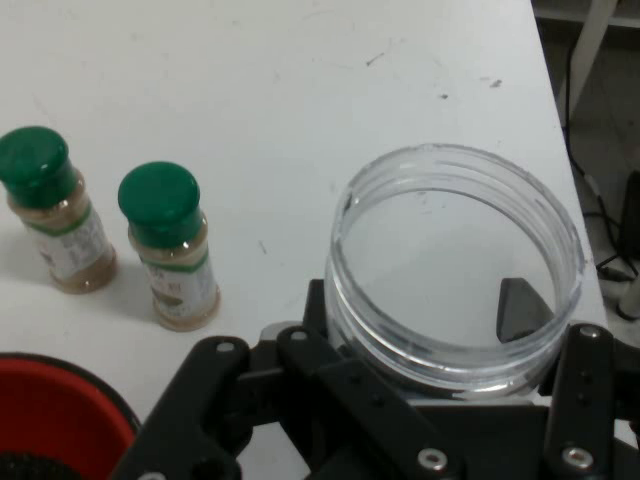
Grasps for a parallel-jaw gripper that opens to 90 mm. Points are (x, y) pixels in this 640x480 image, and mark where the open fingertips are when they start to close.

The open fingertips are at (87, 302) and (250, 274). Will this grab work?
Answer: No

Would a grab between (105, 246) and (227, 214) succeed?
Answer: Yes

